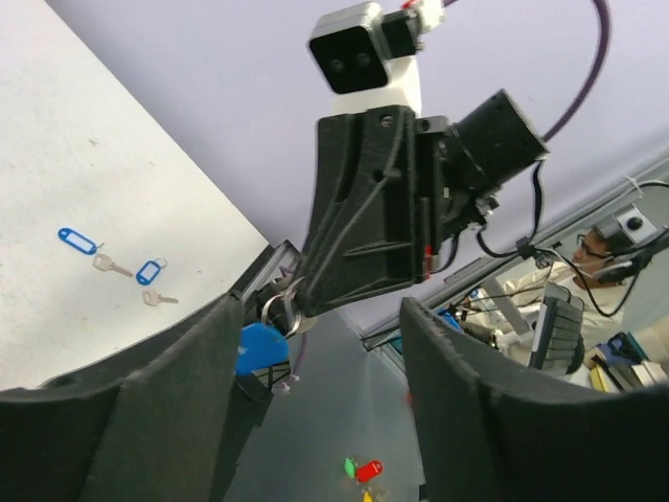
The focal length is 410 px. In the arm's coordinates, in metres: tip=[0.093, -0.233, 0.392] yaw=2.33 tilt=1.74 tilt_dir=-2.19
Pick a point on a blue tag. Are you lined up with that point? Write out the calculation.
Blue tag: at (263, 345)
Spot straight below the gripper: below the picture
Offset right in the picture ≈ 0.011 m
Offset up in the picture ≈ 0.013 m
Picture right, in the arm's axes = (cos(yaw), sin(yaw)) = (cos(2.33), sin(2.33)) = (-0.688, 0.725)
Picture up, in the arm's axes = (-sin(yaw), cos(yaw)) = (-0.725, -0.688)
Move = offset right × picture right + offset up × picture up = 0.011 × (-0.688, 0.725) + 0.013 × (-0.725, -0.688) = (-0.017, -0.001) m
Goal = tip + move = (0.093, -0.233) + (-0.017, -0.001) = (0.076, -0.234) m
Length of the move = √((-0.017)² + (-0.001)²) = 0.017 m
Lined up (within 0.02 m)? 0.017 < 0.02, so yes
